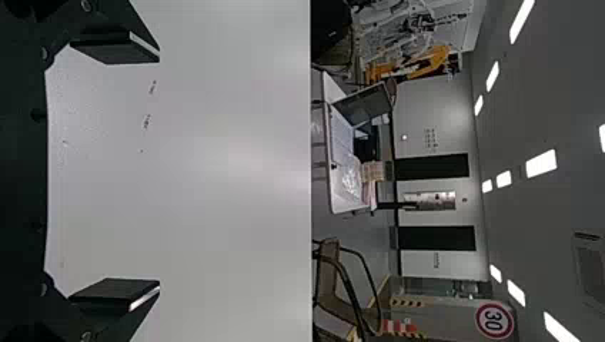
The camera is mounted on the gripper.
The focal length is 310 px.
Prompt: Camera-to-point column 367, row 33 range?
Response: approx. 5.02 metres

Prompt: What's farther from the viewpoint: point column 578, row 213 or point column 528, row 183?
Response: point column 528, row 183

Prompt: How far away from the viewer does point column 191, row 255 sit?
Response: approx. 0.37 metres

Prompt: is point column 585, row 297 nearer to camera compared to point column 360, row 148
Response: no

Prompt: What's the distance to point column 230, row 281 from the camera position?
Response: approx. 0.43 metres

Prompt: Let me check the distance from point column 230, row 281 to point column 585, row 297.
Response: approx. 4.62 metres

Prompt: what's the real distance point column 360, row 148 to point column 528, row 183
Response: approx. 4.96 metres

